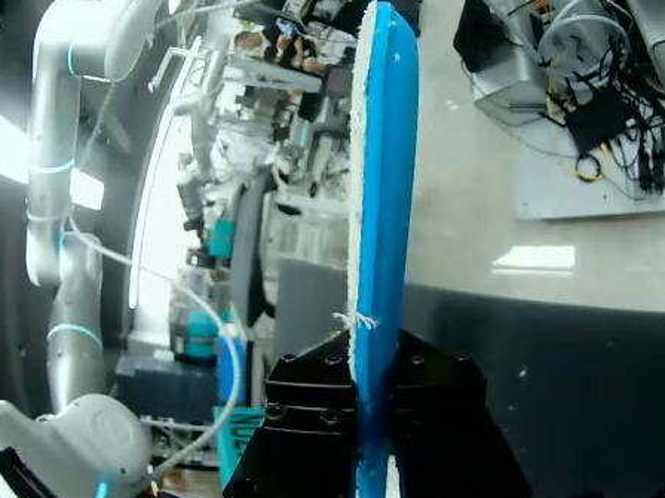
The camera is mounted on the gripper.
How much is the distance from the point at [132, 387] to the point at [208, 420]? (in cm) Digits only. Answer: 51
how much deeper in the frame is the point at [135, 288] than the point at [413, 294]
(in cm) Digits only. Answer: 437
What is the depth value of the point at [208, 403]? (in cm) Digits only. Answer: 166
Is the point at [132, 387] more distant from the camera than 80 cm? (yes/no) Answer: yes
